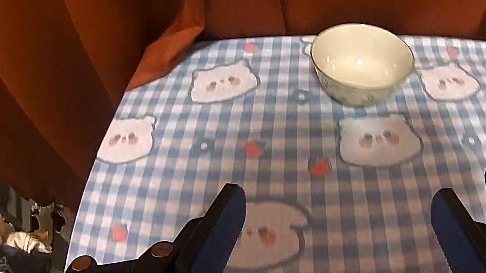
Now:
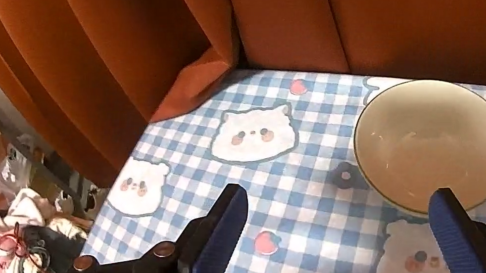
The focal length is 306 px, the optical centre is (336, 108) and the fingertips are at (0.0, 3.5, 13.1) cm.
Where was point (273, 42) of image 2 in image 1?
[231, 11]
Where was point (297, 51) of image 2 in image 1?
[248, 19]
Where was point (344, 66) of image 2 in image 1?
[283, 30]
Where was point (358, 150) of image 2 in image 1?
[314, 67]
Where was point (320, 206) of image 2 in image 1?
[287, 118]
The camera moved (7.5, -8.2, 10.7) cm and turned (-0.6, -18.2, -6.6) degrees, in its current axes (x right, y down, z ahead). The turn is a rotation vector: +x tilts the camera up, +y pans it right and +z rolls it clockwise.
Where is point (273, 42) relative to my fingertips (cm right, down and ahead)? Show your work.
Match in image 1: (231, 11)
Lens distortion: too large to triangulate
Estimated depth ≈ 34.9 cm
Right of the camera ≈ -7.4 cm
Down from the camera ≈ -7.8 cm
From the fingertips = (right, down, depth) − fingertips = (-7.4, -7.8, 34.9) − (0.0, 3.5, 13.1) = (-7.4, -11.3, 21.8) cm
If I closed now, would that point be between the fingertips? no
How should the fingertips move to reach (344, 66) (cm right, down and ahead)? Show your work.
Match in image 1: (283, 30)
Lens distortion: small
Corrected for the turn = (283, 30) rotated by (0.6, 18.2, 6.6) degrees = (390, 27)
Disparity in x = 390 − 344 = 46 px
Pixels from centre = 390 − 336 = 54 px
Depth = (focal length × move right − pixels from centre × move ahead) ÷ disparity = (306 × 7.5 − 54 × 10.7) ÷ 46 = (2295 − 577.8) ÷ 46 = 1717.2 ÷ 46 = 37.3 cm
Right of the camera = (x − centre x) × depth ÷ focal length = (344 − 336) × 37.3 ÷ 306 = 1.0 cm
Down from the camera = (y − centre y) × depth ÷ focal length = (66 − 108) × 37.3 ÷ 306 = -5.1 cm
From the fingertips = (right, down, depth) − fingertips = (1.0, -5.1, 37.3) − (0.0, 3.5, 13.1) = (1.0, -8.6, 24.2) cm
If I closed now, would that point be between the fingertips? no
